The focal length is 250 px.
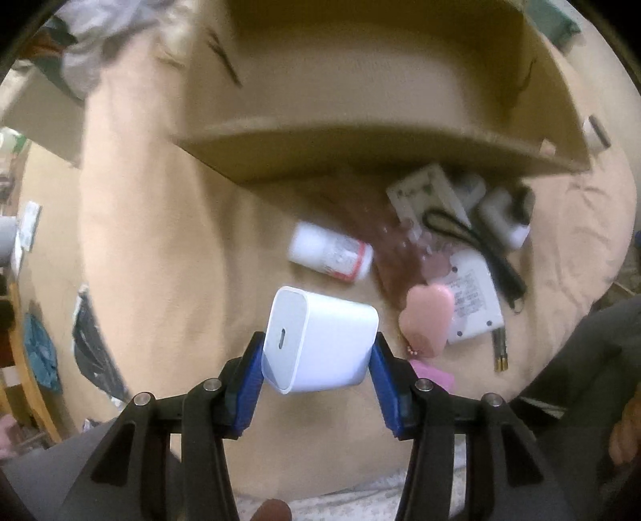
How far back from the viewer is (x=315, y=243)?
0.130 meters

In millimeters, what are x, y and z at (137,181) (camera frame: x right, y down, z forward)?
(-148, -75, 153)

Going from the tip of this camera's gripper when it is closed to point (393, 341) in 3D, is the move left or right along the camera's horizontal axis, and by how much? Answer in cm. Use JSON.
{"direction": "right", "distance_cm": 4.8}

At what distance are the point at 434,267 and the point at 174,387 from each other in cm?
19.3

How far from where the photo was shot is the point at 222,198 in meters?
0.152

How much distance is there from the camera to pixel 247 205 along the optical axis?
15.2cm

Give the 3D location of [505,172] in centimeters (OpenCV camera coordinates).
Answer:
(15.1, -8.0, 14.4)

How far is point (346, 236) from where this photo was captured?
139 mm

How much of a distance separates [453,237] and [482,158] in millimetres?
56

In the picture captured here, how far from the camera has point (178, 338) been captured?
0.143 meters

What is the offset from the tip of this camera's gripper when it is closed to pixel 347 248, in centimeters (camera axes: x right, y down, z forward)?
(1.6, -4.8, 0.1)

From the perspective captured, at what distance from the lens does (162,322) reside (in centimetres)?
14.4

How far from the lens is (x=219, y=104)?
0.502 ft

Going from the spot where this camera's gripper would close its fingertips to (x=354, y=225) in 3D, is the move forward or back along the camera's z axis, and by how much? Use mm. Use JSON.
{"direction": "forward", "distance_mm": 21}

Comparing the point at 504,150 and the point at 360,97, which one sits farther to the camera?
the point at 360,97

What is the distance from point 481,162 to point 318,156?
0.110 metres

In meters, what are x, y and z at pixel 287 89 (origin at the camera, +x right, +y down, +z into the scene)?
(-0.024, -0.143, 0.154)

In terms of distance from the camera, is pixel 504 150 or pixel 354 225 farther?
pixel 354 225

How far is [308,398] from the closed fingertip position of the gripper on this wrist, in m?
0.047

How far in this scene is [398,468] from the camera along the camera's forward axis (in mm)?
140

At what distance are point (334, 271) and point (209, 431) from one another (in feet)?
0.324

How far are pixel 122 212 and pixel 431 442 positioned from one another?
0.235 meters

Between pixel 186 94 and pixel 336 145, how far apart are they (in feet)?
0.562

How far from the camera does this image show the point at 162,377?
0.140 meters
